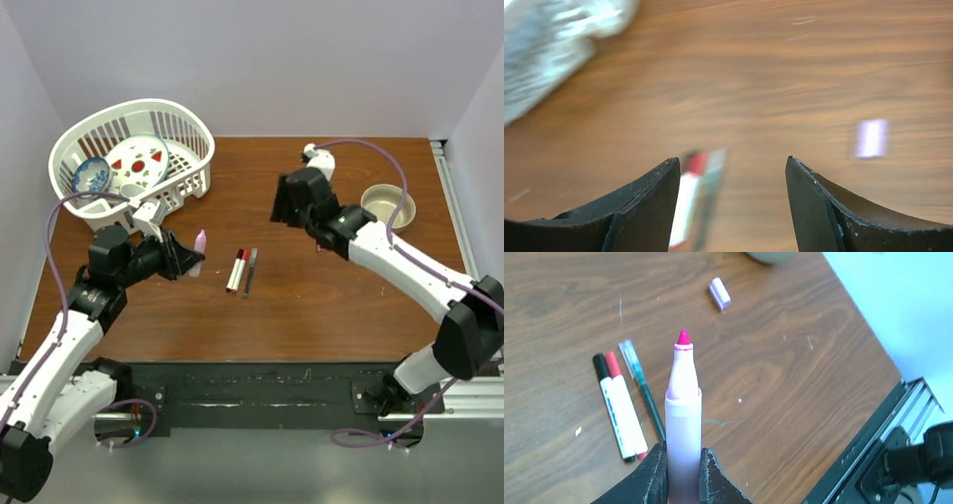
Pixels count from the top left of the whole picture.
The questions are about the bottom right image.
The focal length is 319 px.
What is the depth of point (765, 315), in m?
0.522
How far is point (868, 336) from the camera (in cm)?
67.6
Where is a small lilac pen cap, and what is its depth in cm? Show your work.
Pixel: (719, 292)
Opposite edges: (712, 279), (726, 307)
Apparent span = √((726 - 712)² + (307 - 279)²) = 31 px
True span ≈ 4.5 cm
Depth = focal length × true span / apparent span = 319 × 4.5 / 31 = 46.3 cm
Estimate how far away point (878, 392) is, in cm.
62.2
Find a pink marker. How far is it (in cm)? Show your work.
Pixel: (682, 405)
Opposite edges: (666, 446), (701, 446)
Apparent span = 701 - 666 = 35 px
True span ≈ 1.4 cm
Depth = focal length × true span / apparent span = 319 × 1.4 / 35 = 12.8 cm
